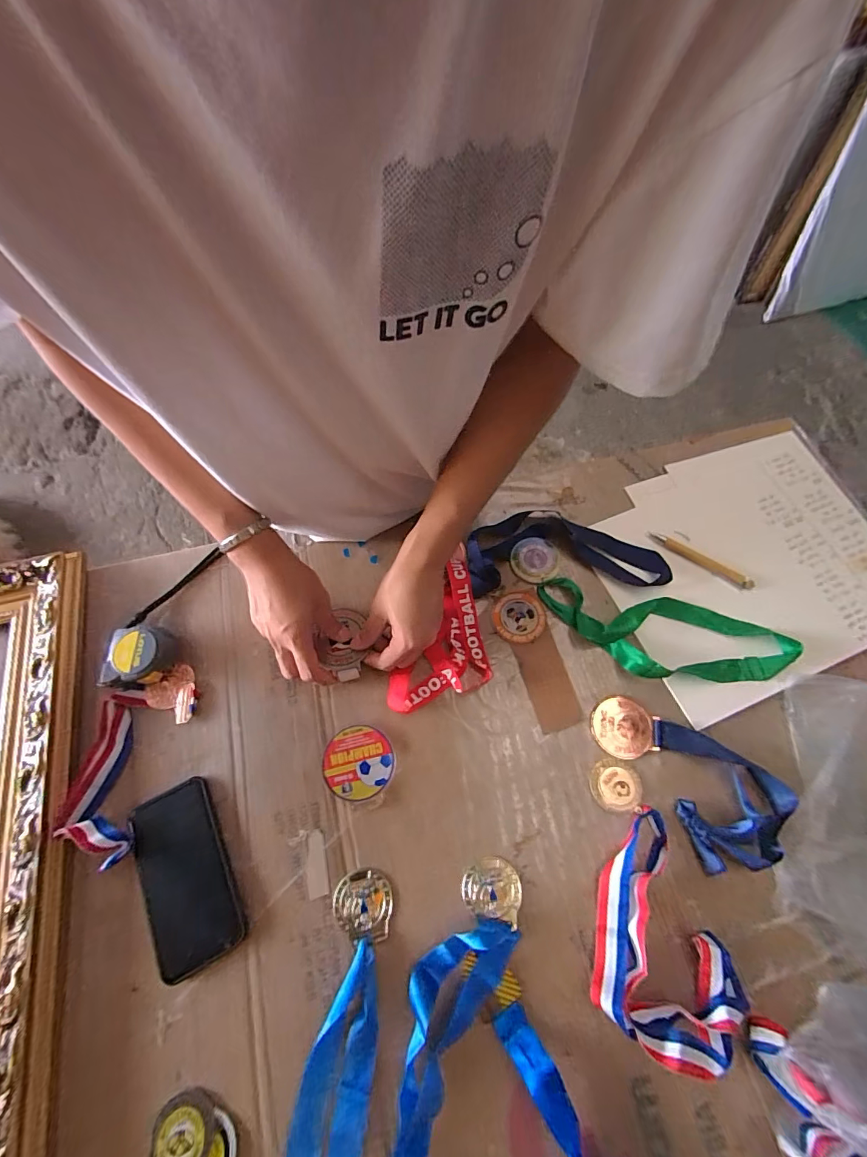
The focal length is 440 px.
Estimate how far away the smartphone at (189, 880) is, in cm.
40.6
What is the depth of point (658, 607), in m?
0.49
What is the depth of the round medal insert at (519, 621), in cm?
51.6
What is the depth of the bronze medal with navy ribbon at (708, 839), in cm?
43.4
